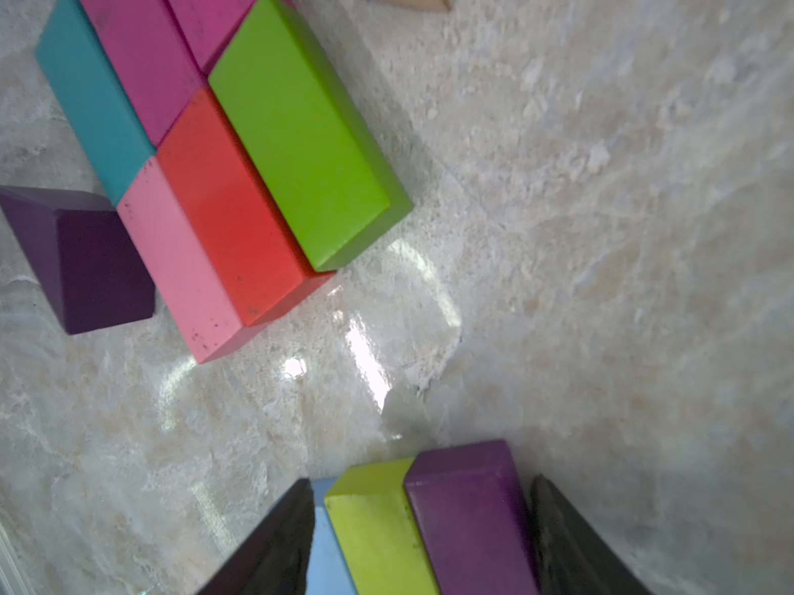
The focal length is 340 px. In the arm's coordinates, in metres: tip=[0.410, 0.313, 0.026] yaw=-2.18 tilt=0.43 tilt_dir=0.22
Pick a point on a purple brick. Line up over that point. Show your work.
Purple brick: pixel (467, 524)
Spot straight below the gripper: (429, 496)
Error right in the picture ~ 0.012 m
Error up in the picture ~ -0.003 m
Picture right, in the arm's axes = (cos(yaw), sin(yaw)) = (cos(-2.18), sin(-2.18)) = (-0.572, -0.820)
Picture up, in the arm's axes = (-sin(yaw), cos(yaw)) = (0.820, -0.572)
Move = error right * picture right + error up * picture up = 0.012 * (-0.572, -0.820) + (-0.003) * (0.820, -0.572) = (-0.009, -0.008) m
Goal = tip + move = (0.410, 0.313) + (-0.009, -0.008) = (0.401, 0.305) m
Length of the move = sqrt((-0.009)**2 + (-0.008)**2) = 0.012 m
Lined up before moving (within 0.02 m)? 0.012 < 0.02, so yes
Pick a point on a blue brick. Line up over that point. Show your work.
Blue brick: pixel (329, 572)
Spot straight below the gripper: (429, 496)
Error right in the picture ~ -0.033 m
Error up in the picture ~ -0.033 m
Picture right, in the arm's axes = (cos(yaw), sin(yaw)) = (cos(-2.18), sin(-2.18)) = (-0.572, -0.820)
Picture up, in the arm's axes = (-sin(yaw), cos(yaw)) = (0.820, -0.572)
Move = error right * picture right + error up * picture up = -0.033 * (-0.572, -0.820) + (-0.033) * (0.820, -0.572) = (-0.008, 0.046) m
Goal = tip + move = (0.410, 0.313) + (-0.008, 0.046) = (0.402, 0.359) m
Length of the move = sqrt((-0.008)**2 + 0.046**2) = 0.047 m
Lined up before moving (within 0.02 m)? 0.047 >= 0.02, so no
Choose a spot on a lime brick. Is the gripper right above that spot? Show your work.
Lime brick: pixel (378, 534)
Spot straight below the gripper: (429, 496)
Error right in the picture ~ -0.015 m
Error up in the picture ~ -0.014 m
Picture right, in the arm's axes = (cos(yaw), sin(yaw)) = (cos(-2.18), sin(-2.18)) = (-0.572, -0.820)
Picture up, in the arm's axes = (-sin(yaw), cos(yaw)) = (0.820, -0.572)
Move = error right * picture right + error up * picture up = -0.015 * (-0.572, -0.820) + (-0.014) * (0.820, -0.572) = (-0.003, 0.020) m
Goal = tip + move = (0.410, 0.313) + (-0.003, 0.020) = (0.407, 0.333) m
Length of the move = sqrt((-0.003)**2 + 0.020**2) = 0.02022 m
Lined up (within 0.02 m)? 0.02022 >= 0.02, so no
